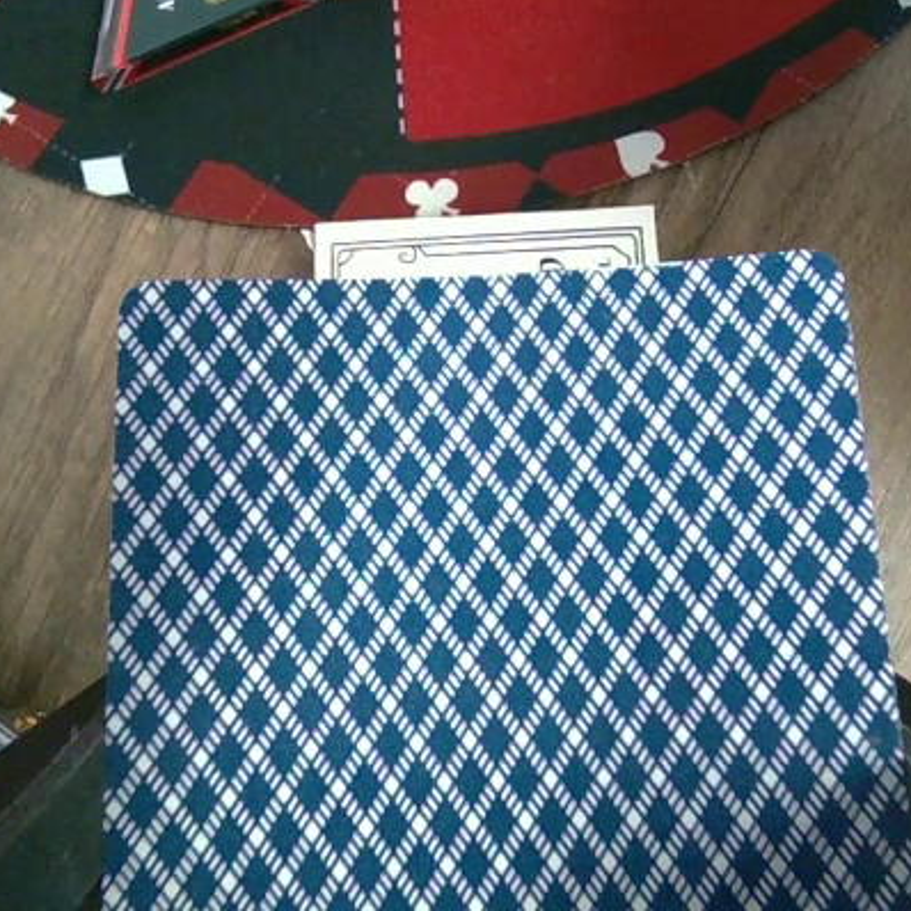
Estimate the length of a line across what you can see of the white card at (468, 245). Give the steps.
Physical span ≈ 8.8 cm
Edges: (315, 254), (656, 236)
Span in pixels = √((656 − 315)² + (254 − 236)²) = 341 px
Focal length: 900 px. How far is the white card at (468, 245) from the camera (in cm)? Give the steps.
Distance from the camera = focal length × physical span ÷ span in pixels = 900 × 8.8 ÷ 341 = 23.2 cm
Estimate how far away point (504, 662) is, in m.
0.069
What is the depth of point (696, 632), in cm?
6.9
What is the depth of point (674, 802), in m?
0.067
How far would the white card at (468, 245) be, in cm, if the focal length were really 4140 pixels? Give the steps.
Distance from the camera = focal length × physical span ÷ span in pixels = 4140 × 8.8 ÷ 341 = 106.8 cm
